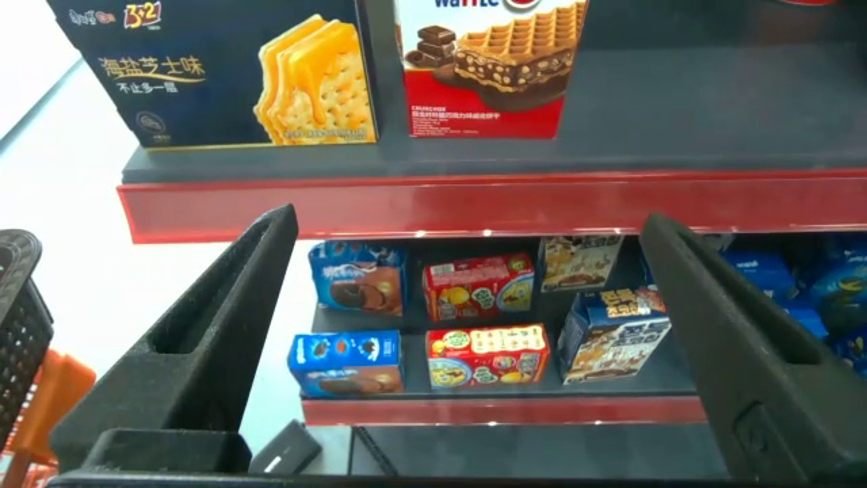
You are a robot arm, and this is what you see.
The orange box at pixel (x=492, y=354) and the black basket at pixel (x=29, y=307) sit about 42.2 cm from each other.
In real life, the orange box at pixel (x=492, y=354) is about 14.1 cm long.
